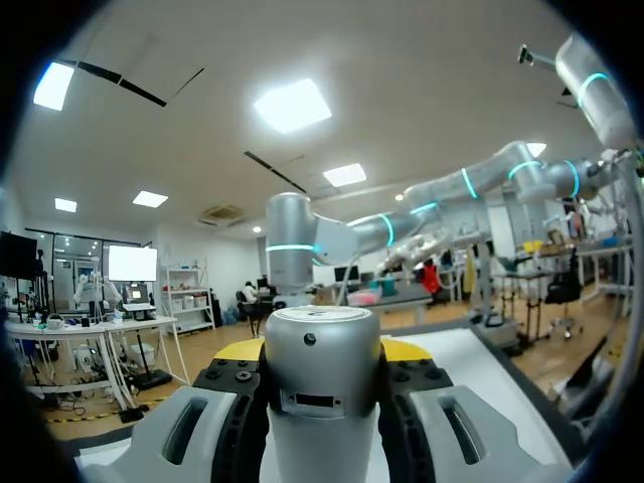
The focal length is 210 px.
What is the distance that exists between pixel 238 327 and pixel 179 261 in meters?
2.133

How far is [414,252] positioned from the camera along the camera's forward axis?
1.655 meters

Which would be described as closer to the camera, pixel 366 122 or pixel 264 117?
pixel 264 117

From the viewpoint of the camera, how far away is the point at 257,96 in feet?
5.014

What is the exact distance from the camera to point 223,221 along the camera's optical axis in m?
4.779

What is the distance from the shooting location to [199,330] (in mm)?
4074

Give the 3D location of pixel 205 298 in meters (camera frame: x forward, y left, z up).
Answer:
(4.399, 2.884, -1.175)

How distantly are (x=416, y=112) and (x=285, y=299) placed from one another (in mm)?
2522

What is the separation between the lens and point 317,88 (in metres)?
1.561

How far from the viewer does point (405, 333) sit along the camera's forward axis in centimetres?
71.5

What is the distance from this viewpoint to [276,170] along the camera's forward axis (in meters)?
2.976

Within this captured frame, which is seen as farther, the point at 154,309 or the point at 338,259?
the point at 154,309

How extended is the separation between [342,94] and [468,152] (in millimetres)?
2421

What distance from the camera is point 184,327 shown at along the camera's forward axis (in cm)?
367.4

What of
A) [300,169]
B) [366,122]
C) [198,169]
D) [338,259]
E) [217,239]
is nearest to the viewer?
[338,259]

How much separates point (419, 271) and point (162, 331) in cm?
574.4

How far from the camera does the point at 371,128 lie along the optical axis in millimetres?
2256

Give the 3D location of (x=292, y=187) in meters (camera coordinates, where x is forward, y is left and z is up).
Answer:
(3.630, 0.613, 1.084)

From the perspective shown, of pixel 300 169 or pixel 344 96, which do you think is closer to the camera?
pixel 344 96

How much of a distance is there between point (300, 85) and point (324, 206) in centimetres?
321.8

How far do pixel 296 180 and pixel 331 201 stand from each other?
117.0 cm

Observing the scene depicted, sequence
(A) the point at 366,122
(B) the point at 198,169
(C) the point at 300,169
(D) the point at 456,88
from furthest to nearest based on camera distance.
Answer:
(C) the point at 300,169 → (B) the point at 198,169 → (A) the point at 366,122 → (D) the point at 456,88

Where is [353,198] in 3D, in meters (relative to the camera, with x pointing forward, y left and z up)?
(4.358, -0.556, 1.052)
